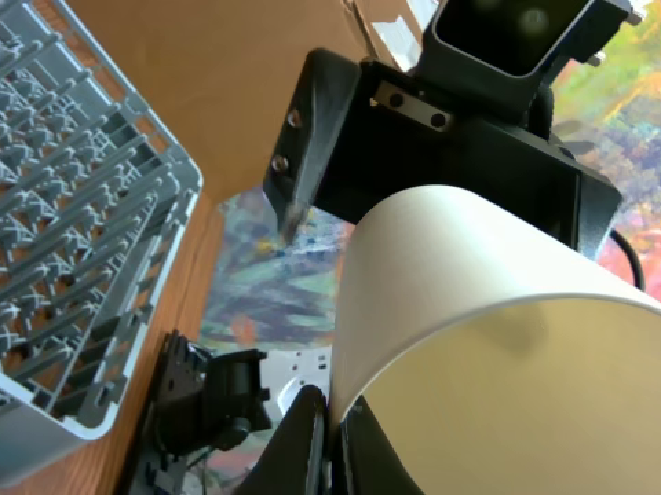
**What distance is point (6,450) from the camera at?
Options: 34cm | 8cm | 71cm | 16cm**
34cm

**For my depth test, please say which of point (431,329) and point (18,369) is the farther object.
Options: point (431,329) | point (18,369)**
point (18,369)

**Which of the two, point (529,59) or point (656,458), is further from the camera?
Options: point (656,458) | point (529,59)**
point (529,59)

